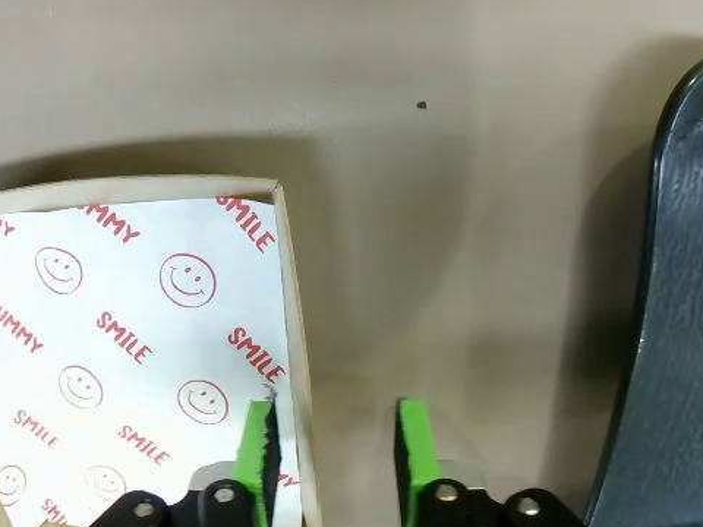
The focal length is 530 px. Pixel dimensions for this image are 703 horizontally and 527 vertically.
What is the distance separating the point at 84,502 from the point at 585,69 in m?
0.234

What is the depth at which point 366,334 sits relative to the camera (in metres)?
0.156

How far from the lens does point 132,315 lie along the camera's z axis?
154 millimetres

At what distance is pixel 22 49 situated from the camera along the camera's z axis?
12.9 centimetres

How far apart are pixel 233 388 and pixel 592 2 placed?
15.6 centimetres

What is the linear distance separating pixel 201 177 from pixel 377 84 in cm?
5.1

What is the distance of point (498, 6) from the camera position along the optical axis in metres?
0.124

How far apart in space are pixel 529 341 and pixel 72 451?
6.61 inches

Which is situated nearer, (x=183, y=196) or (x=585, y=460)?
(x=183, y=196)

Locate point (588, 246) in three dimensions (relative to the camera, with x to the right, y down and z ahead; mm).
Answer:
(69, -5, 145)

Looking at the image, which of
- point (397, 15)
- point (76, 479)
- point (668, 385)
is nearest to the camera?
point (397, 15)

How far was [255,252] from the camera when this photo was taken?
0.476 feet

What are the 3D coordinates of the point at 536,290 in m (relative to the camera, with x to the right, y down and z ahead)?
(0.054, 0.008, 0.150)

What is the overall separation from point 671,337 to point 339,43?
0.134 metres

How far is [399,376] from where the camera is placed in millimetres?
161

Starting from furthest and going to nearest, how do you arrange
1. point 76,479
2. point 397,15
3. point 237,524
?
1. point 76,479
2. point 397,15
3. point 237,524

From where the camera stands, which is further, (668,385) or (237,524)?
(668,385)

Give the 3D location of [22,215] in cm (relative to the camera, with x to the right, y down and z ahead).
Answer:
(-10.0, -1.6, 14.1)

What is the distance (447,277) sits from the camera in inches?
5.88

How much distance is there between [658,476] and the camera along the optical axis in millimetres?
167

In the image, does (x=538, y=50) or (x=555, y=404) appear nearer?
(x=538, y=50)

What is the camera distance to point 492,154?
137 millimetres

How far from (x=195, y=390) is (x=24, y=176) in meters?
0.088
